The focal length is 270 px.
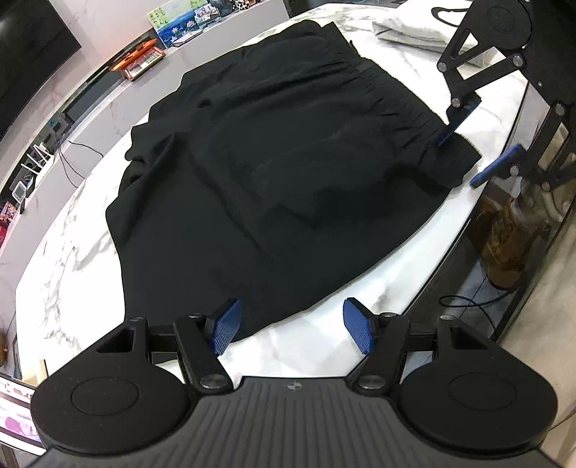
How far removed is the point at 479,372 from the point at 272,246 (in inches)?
6.62

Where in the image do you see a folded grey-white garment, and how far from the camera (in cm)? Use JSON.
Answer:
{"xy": [413, 28], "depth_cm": 24.3}

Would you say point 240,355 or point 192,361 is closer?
point 192,361

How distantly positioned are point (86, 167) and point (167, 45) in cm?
85.0

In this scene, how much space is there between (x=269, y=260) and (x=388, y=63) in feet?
1.02

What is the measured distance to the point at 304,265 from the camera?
0.19m

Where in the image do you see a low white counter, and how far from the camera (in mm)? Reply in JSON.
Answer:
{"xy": [133, 96], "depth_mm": 1082}

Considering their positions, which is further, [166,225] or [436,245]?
[166,225]

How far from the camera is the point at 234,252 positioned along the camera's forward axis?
21.6 cm

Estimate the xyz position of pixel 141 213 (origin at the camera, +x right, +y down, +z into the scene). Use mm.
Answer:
(-163, -31, 261)

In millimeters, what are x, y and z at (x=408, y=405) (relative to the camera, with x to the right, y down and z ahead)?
(27, 38, 49)

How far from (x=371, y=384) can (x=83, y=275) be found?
38.2 cm

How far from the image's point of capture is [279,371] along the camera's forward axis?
16.6cm

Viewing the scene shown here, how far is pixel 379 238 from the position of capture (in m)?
0.18

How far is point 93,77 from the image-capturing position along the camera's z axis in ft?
3.31

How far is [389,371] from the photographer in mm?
62

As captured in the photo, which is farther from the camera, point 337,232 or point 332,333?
point 337,232

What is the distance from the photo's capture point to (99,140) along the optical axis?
1.10 metres

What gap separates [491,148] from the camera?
187 millimetres

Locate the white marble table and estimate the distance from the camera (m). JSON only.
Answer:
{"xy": [72, 252], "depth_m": 0.323}
